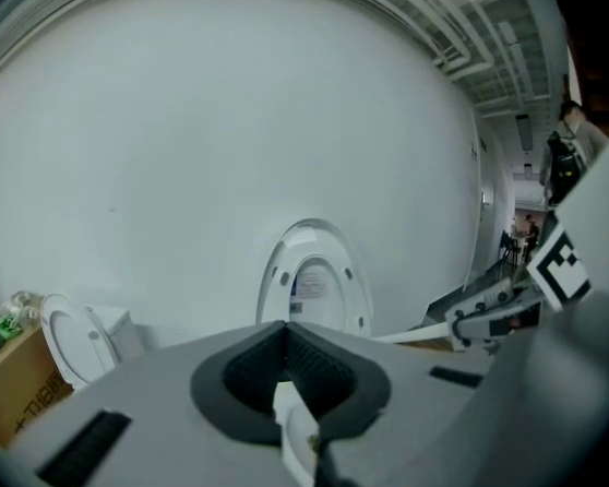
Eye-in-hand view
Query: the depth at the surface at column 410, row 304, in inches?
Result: 40.2
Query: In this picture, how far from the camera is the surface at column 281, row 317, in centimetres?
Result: 46.0
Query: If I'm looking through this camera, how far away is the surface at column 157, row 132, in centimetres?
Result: 35.5
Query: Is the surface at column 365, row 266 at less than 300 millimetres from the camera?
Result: no
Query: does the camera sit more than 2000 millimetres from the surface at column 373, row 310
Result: no
